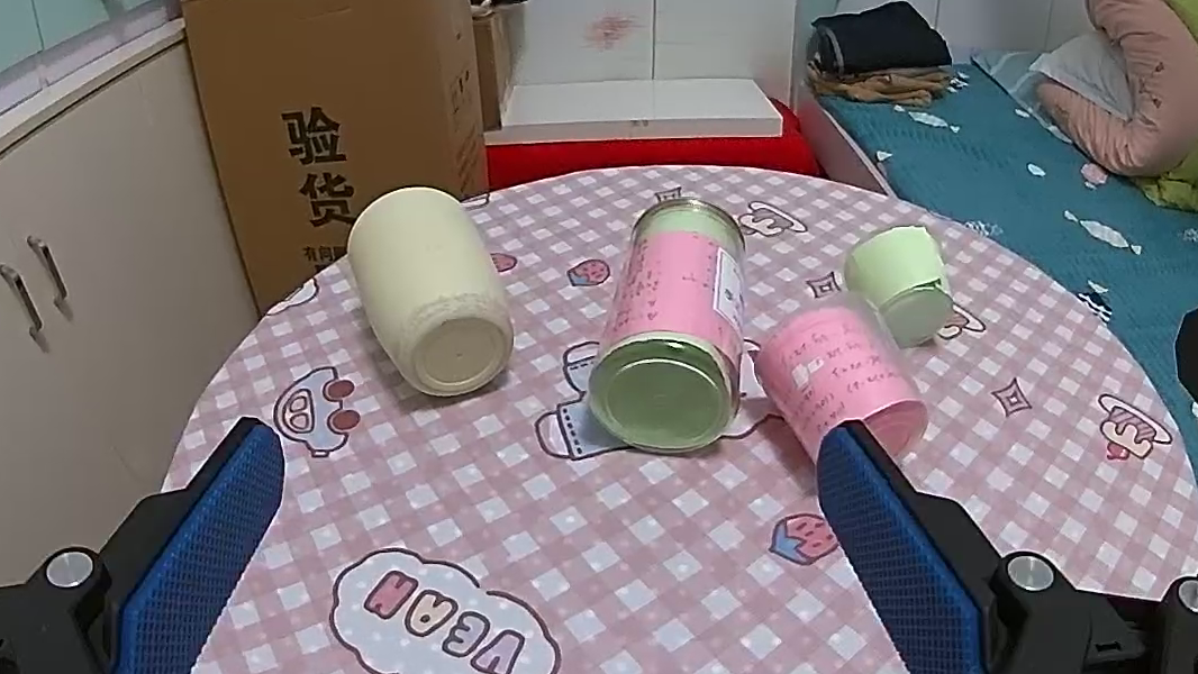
Is the width of the green lid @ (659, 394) under 10 centimeters? (Y/N)
Answer: Y
Could you check if the cardboard box @ (490, 25) is to the left or right of the pink cup @ (827, 364) in this image?
Answer: left
Moving the cardboard box @ (490, 25) horizontally to reach the green cup @ (896, 267): right or left?
Answer: right
If the green cup @ (896, 267) were picked up and set down at the green lid, which way would it have moved across the image: left or right?
Answer: left
